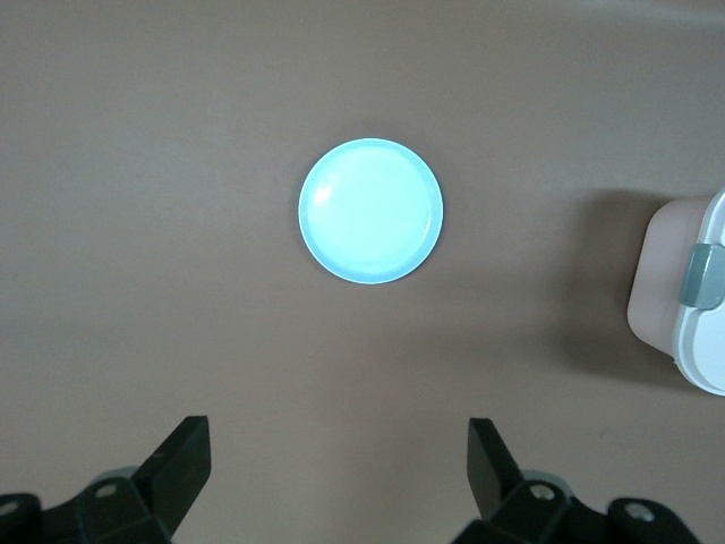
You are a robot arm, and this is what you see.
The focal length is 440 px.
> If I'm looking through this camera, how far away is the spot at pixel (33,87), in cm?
55.8 cm
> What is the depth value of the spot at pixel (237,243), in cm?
58.5 cm
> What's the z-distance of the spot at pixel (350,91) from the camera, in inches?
22.1 in
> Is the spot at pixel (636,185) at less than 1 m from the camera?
yes
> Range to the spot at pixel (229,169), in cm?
57.3 cm
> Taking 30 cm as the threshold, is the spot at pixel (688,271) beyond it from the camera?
yes
